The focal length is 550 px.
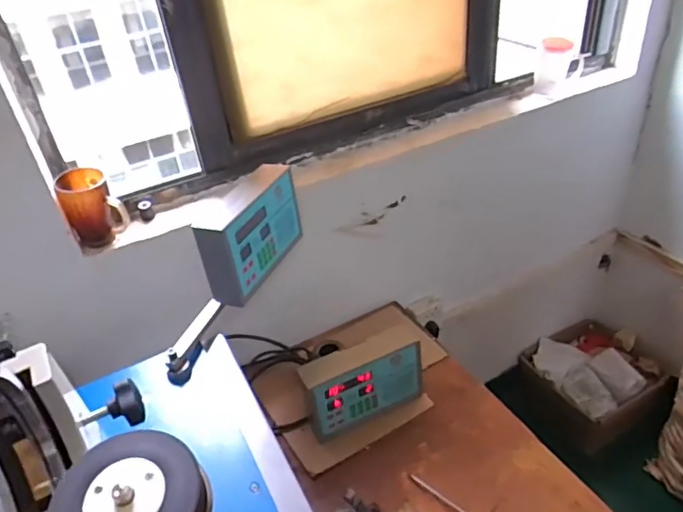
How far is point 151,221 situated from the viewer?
3.311 ft

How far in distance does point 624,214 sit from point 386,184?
2.729 ft

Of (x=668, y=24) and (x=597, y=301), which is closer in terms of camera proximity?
(x=668, y=24)

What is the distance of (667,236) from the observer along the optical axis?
4.922ft

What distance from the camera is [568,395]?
1593 millimetres

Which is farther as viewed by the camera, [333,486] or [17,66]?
[333,486]

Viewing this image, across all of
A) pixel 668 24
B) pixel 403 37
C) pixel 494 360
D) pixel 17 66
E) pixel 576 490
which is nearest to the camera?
pixel 17 66

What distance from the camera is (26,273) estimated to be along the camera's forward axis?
903 millimetres

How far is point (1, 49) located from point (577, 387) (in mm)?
1585

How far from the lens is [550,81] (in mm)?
1264

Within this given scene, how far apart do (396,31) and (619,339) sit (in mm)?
1234

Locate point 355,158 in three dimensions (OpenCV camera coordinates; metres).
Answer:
(0.029, -0.200, 1.127)

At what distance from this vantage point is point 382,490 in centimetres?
95.1

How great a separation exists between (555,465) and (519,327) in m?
0.793

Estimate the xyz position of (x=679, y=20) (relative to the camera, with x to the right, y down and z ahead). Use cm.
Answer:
(78.2, -54.5, 127.1)

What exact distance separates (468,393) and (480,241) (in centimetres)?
45.0

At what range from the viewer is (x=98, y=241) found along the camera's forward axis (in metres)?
0.938

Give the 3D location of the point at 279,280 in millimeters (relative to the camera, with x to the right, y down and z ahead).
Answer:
(-123, 49, 1090)

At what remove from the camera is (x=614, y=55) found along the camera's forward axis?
1.341 m

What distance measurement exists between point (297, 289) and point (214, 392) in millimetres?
330

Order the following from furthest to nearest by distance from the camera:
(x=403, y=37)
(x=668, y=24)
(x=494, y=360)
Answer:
(x=494, y=360), (x=668, y=24), (x=403, y=37)

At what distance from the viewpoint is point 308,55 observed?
1.043 metres

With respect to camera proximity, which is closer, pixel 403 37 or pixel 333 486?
pixel 333 486
